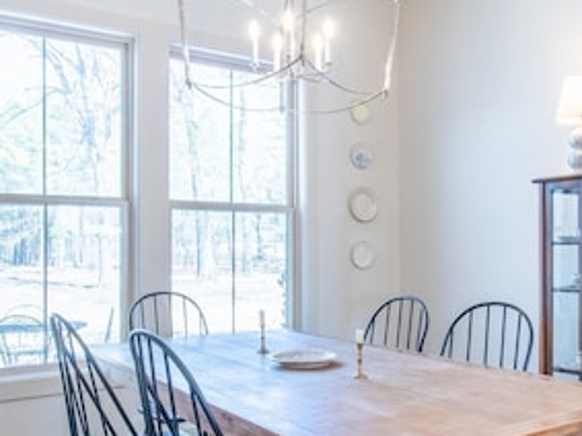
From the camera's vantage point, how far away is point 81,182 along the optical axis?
3.82 m

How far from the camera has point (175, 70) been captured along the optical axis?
4076 millimetres

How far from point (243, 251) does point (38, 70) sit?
1.49 meters

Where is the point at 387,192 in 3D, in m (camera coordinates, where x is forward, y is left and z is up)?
(4.80, -0.69, 0.18)

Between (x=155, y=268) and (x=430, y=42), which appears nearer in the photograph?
(x=155, y=268)

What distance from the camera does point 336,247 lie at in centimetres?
453

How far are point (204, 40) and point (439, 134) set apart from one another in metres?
1.59

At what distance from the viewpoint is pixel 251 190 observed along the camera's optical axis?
14.2 feet

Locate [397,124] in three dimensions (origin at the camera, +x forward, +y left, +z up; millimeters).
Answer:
(4869, -766, 658)

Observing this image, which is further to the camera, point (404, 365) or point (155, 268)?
point (155, 268)

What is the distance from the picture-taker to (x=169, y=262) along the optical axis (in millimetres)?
3945

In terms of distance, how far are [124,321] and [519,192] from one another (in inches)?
91.5

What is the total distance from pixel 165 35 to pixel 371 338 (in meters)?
2.20

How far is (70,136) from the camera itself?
3807 millimetres

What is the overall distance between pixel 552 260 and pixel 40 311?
260cm

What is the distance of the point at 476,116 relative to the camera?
419 centimetres

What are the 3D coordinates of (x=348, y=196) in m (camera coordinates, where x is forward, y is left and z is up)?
(4.60, -0.39, 0.14)

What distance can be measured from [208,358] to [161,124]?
5.61 feet

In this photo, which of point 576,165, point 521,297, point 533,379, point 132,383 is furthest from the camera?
point 521,297

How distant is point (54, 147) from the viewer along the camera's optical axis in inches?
148

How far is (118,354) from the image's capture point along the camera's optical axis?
274cm

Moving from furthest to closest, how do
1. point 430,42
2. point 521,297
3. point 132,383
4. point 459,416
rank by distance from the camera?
point 430,42 > point 521,297 > point 132,383 > point 459,416
